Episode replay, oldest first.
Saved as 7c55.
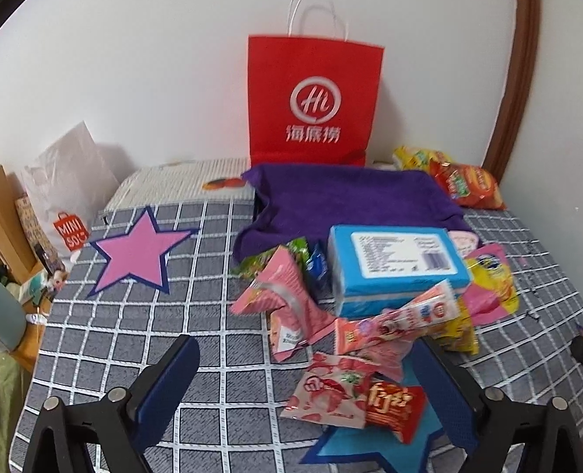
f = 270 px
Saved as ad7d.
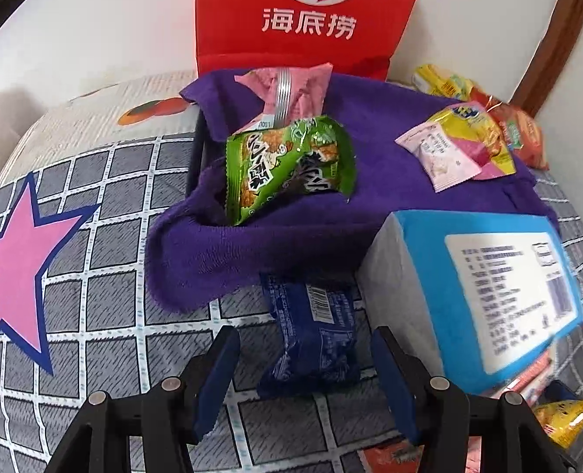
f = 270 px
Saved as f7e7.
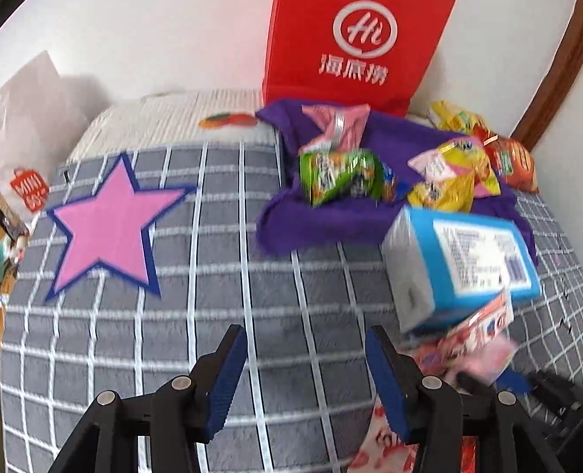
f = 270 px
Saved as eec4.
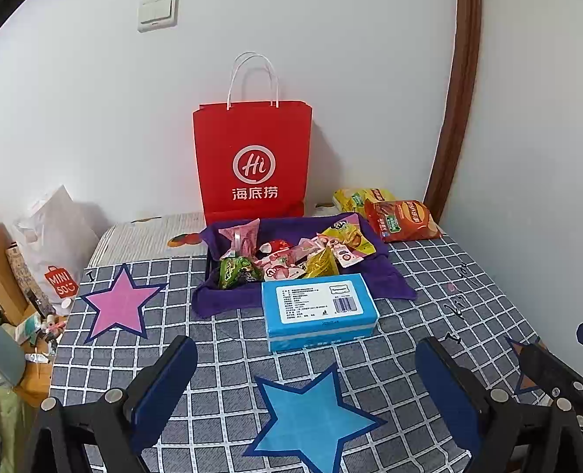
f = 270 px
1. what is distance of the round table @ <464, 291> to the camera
45.9 cm
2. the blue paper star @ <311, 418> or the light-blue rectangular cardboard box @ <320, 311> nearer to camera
The blue paper star
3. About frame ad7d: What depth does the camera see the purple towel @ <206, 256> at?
11.8 cm
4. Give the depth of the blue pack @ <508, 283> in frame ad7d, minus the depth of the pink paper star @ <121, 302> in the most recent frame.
-30.9 cm
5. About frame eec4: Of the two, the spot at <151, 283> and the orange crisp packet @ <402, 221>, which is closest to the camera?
The spot at <151, 283>
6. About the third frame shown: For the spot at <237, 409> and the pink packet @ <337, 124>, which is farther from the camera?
The pink packet @ <337, 124>
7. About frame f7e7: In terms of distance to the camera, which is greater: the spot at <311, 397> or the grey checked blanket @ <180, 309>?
The grey checked blanket @ <180, 309>
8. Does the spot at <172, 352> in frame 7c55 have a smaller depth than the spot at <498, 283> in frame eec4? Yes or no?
Yes
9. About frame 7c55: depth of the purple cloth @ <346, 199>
44.7 cm
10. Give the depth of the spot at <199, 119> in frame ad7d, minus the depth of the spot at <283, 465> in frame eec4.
-4.4 cm
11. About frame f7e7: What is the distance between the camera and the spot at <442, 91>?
45.0 cm
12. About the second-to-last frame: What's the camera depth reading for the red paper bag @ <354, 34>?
26.4 cm
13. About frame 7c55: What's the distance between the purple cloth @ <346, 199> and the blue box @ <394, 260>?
20.4 cm
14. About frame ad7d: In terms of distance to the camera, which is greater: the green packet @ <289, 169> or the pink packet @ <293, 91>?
The pink packet
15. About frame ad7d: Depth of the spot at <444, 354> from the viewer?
7.8 cm
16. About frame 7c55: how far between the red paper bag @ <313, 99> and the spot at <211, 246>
29.2 cm
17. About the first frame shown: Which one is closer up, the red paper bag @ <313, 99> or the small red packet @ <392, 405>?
The small red packet
